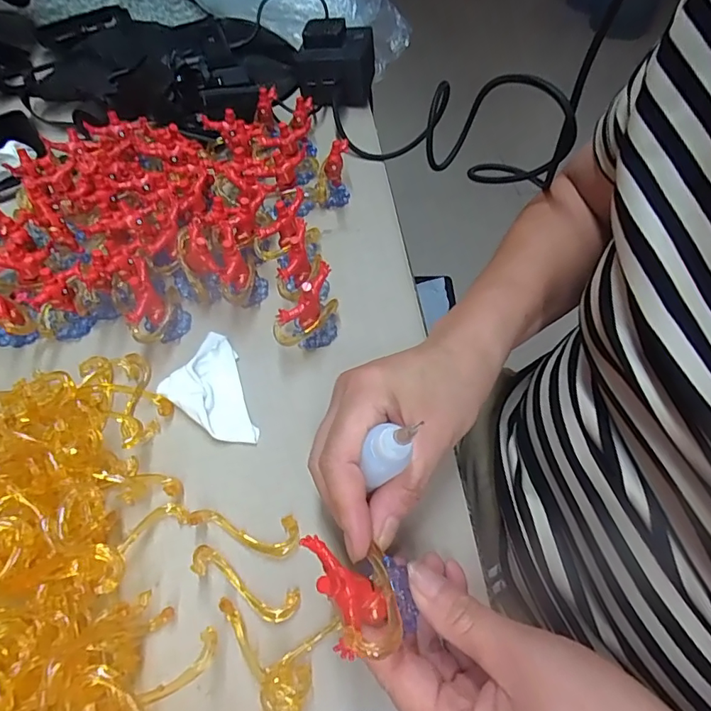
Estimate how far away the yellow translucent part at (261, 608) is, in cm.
24.2
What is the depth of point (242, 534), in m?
0.250
